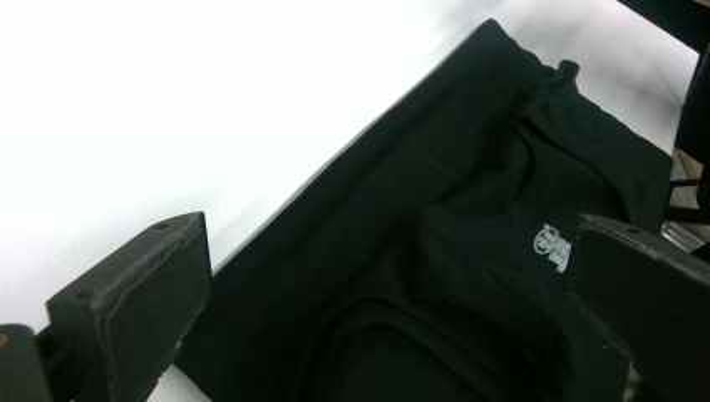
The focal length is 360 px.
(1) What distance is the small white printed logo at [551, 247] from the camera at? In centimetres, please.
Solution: About 22.6 cm
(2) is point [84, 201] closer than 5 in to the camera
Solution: No
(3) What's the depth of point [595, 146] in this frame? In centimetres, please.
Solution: About 24.8 cm
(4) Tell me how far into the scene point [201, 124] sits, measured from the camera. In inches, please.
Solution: About 8.6 in
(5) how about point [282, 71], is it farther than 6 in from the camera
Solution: Yes
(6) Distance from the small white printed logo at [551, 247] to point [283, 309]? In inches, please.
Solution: About 6.6 in
